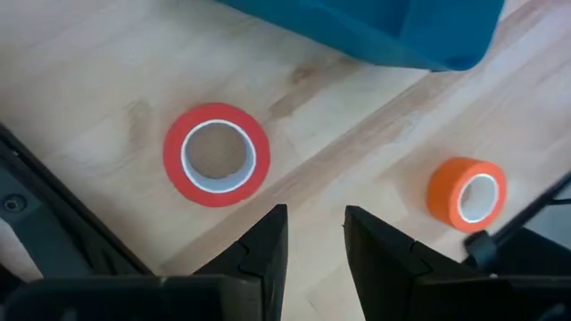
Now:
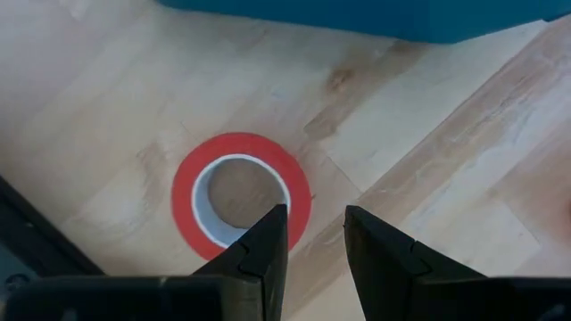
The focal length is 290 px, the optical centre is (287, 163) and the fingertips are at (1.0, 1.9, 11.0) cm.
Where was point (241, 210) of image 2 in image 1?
[210, 163]
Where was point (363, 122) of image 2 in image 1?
[312, 111]
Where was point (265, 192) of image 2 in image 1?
[232, 152]
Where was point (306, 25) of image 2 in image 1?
[281, 28]
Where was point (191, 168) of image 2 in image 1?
[182, 125]
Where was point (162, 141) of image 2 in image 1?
[150, 99]
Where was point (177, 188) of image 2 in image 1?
[169, 141]
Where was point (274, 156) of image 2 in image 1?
[248, 125]
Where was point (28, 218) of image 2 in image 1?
[13, 146]
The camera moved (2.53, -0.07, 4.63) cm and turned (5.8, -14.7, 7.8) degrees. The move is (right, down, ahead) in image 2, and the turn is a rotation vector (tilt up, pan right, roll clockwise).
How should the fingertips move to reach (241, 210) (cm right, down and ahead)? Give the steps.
Same point in image 1: (210, 163)
Lens distortion: small
With the camera's turn undone = (210, 163) rotated by (-5.8, 14.7, -7.8) degrees = (288, 197)
Disparity in x = 288 - 241 = 47 px
Pixels from centre = 288 - 287 = 1 px
Depth = (focal length * move right - pixels from centre * move ahead) / disparity = (290 * 2.53 - 1 * 4.63) / 47 = (733.7 - 4.63) / 47 = 729.07 / 47 = 15.5 cm
Right of the camera = (x - centre x) * depth / focal length = (241 - 287) * 15.5 / 290 = -2.5 cm
Down from the camera = (y - centre y) * depth / focal length = (210 - 163) * 15.5 / 290 = 2.5 cm
From the fingertips = (right, down, depth) - fingertips = (-2.5, 2.5, 15.5) - (1.0, 1.9, 11.0) = (-3.5, 0.6, 4.5) cm
Between the fingers? no
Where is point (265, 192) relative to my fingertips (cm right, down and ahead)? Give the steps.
Same point in image 1: (232, 152)
Lens distortion: small
With the camera's turn undone = (232, 152) rotated by (-5.8, 14.7, -7.8) degrees = (308, 184)
Disparity in x = 308 - 265 = 43 px
Pixels from centre = 308 - 287 = 21 px
Depth = (focal length * move right - pixels from centre * move ahead) / disparity = (290 * 2.53 - 21 * 4.63) / 43 = (733.7 - 97.23) / 43 = 636.47 / 43 = 14.8 cm
Right of the camera = (x - centre x) * depth / focal length = (265 - 287) * 14.8 / 290 = -1.1 cm
Down from the camera = (y - centre y) * depth / focal length = (192 - 163) * 14.8 / 290 = 1.5 cm
From the fingertips = (right, down, depth) - fingertips = (-1.1, 1.5, 14.8) - (1.0, 1.9, 11.0) = (-2.1, -0.4, 3.8) cm
Between the fingers? no
